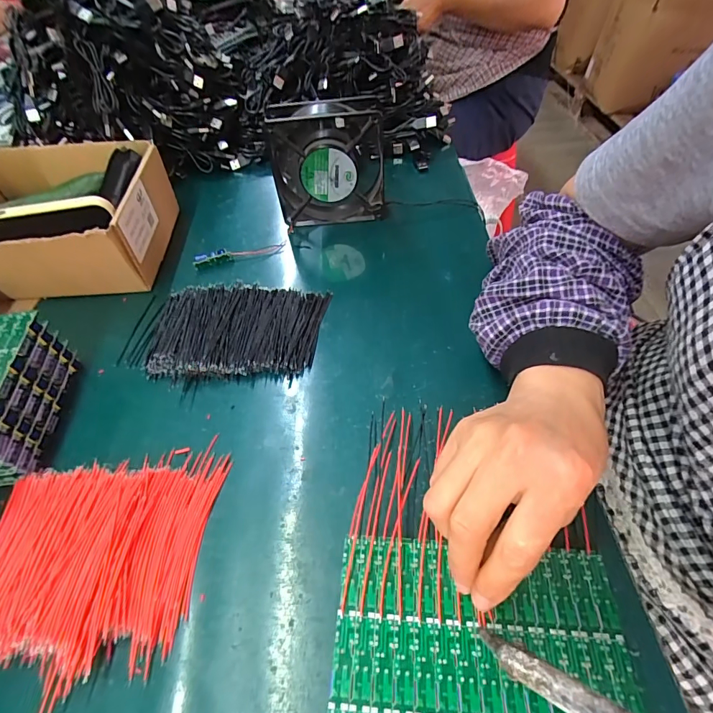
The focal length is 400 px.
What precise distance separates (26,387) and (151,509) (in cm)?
14.6

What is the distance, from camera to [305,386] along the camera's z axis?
0.346m

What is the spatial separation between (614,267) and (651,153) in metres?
0.091

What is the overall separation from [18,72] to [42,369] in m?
0.412

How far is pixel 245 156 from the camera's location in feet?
1.850

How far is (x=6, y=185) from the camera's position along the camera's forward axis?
48.3 centimetres

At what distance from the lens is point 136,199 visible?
40.7 centimetres

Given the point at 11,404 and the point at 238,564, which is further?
the point at 11,404

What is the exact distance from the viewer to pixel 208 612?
0.247 metres

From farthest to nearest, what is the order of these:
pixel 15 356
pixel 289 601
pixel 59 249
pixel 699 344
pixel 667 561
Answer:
pixel 59 249 → pixel 15 356 → pixel 667 561 → pixel 289 601 → pixel 699 344

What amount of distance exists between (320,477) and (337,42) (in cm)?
54.5

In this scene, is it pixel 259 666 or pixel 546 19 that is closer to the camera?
pixel 259 666

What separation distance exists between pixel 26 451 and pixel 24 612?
115 mm

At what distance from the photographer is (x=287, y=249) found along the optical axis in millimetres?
465

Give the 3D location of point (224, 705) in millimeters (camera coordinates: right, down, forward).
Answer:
(-71, 189, 219)

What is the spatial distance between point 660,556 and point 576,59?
101.06 inches

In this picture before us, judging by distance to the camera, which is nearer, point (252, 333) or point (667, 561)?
point (667, 561)

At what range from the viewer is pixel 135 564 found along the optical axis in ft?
0.837

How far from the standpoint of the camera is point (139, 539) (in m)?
0.264

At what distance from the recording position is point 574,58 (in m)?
2.007

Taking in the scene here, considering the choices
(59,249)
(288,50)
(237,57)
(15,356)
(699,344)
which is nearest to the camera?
(699,344)

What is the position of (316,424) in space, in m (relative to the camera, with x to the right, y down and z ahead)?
(-0.032, 0.054, 0.321)

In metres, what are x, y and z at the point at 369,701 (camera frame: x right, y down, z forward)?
(0.007, 0.174, 0.204)
